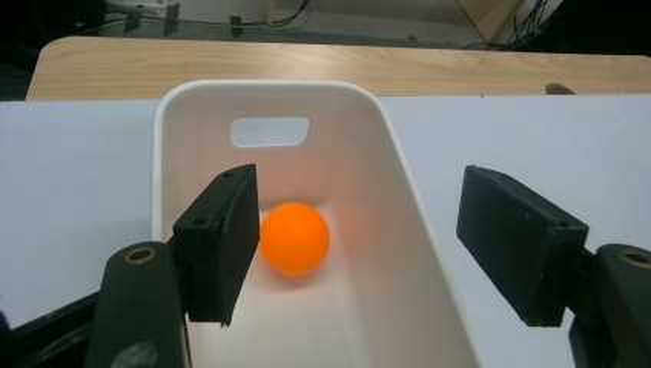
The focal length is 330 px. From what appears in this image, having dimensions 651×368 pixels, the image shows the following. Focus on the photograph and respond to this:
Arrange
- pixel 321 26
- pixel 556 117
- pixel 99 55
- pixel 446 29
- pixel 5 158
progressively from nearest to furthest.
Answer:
pixel 5 158
pixel 99 55
pixel 556 117
pixel 321 26
pixel 446 29

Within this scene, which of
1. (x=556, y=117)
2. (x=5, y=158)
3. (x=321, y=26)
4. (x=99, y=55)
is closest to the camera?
(x=5, y=158)

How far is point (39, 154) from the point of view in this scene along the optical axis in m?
0.215

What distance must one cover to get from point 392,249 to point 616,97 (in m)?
0.421

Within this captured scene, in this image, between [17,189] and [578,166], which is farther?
[578,166]

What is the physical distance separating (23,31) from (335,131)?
1.264 metres

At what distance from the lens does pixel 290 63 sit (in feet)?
1.135

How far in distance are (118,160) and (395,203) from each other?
0.617 ft

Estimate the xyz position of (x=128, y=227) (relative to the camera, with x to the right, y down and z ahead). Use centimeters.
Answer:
(-12.0, 2.6, 20.1)

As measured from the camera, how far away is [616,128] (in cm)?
35.9

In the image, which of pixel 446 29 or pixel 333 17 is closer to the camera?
pixel 333 17

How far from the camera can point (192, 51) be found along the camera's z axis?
32.7 centimetres

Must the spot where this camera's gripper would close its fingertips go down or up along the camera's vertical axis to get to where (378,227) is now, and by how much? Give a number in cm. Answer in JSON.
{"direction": "down", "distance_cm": 2.0}

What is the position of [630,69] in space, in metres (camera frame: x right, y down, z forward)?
(0.442, -0.167, 0.481)

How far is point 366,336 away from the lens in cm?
18.5

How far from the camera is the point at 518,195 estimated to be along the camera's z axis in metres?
0.081

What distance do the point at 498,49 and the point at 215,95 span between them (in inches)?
75.99

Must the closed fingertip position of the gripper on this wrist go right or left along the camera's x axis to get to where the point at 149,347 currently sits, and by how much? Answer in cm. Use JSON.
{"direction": "left", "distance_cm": 3.5}

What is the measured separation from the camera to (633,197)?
30.4cm

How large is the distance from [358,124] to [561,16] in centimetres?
155.2

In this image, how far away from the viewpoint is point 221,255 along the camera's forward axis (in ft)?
0.238

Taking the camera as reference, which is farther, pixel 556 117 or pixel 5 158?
pixel 556 117

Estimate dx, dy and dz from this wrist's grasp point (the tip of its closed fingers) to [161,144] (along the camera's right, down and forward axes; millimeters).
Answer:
(-71, -17, 13)

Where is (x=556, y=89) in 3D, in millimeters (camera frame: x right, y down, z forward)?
(292, -120, 418)

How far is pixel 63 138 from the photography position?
8.84 inches

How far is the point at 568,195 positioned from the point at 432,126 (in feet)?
0.434

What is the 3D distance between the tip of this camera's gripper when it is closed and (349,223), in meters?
0.094
